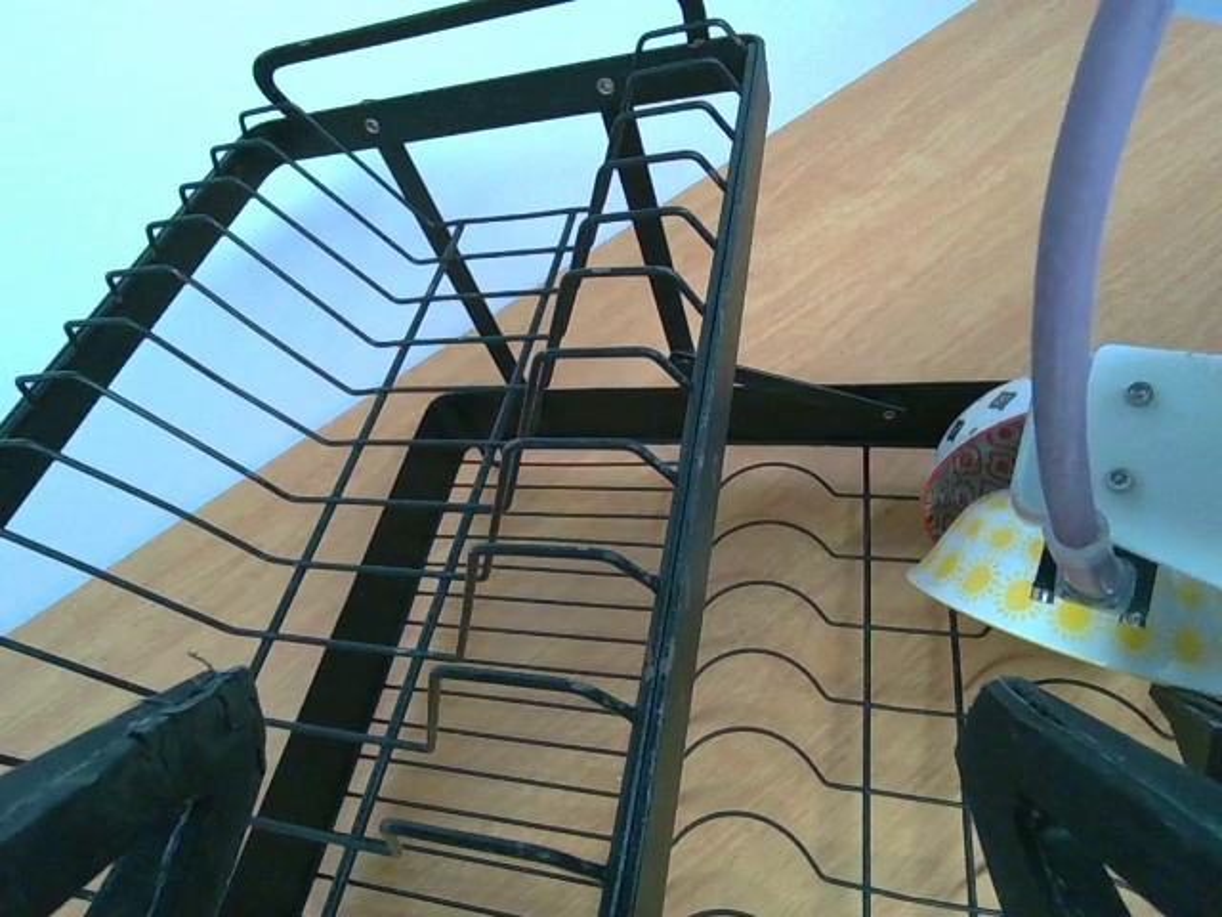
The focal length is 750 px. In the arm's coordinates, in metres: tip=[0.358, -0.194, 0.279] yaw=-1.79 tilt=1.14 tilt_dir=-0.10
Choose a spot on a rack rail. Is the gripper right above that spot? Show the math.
Rack rail: at (697, 575)
Where the gripper would land: (652, 776)
Error right in the picture ≈ 0.008 m
Error up in the picture ≈ 0.037 m
Picture right, in the arm's axes = (cos(yaw), sin(yaw)) = (cos(-1.79), sin(-1.79)) = (-0.217, -0.976)
Picture up, in the arm's axes = (-sin(yaw), cos(yaw)) = (0.976, -0.217)
Move = error right × picture right + error up × picture up = 0.008 × (-0.217, -0.976) + 0.037 × (0.976, -0.217) = (0.034, -0.016) m
New position = tip + move = (0.358, -0.194) + (0.034, -0.016) = (0.392, -0.210) m
Distance to move = √(0.034² + (-0.016)²) = 0.038 m
Lined up (within 0.02 m)? 0.038 ≥ 0.02, so no
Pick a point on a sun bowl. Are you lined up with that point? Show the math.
Sun bowl: at (1012, 575)
Where the gripper would land: (652, 776)
Error right in the picture ≈ 0.101 m
Error up in the picture ≈ 0.094 m
Picture right, in the arm's axes = (cos(yaw), sin(yaw)) = (cos(-1.79), sin(-1.79)) = (-0.217, -0.976)
Picture up, in the arm's axes = (-sin(yaw), cos(yaw)) = (0.976, -0.217)
Move = error right × picture right + error up × picture up = 0.101 × (-0.217, -0.976) + 0.094 × (0.976, -0.217) = (0.070, -0.119) m
New position = tip + move = (0.358, -0.194) + (0.070, -0.119) = (0.428, -0.313) m
Distance to move = √(0.070² + (-0.119)²) = 0.138 m
Lined up (within 0.02 m)? 0.138 ≥ 0.02, so no
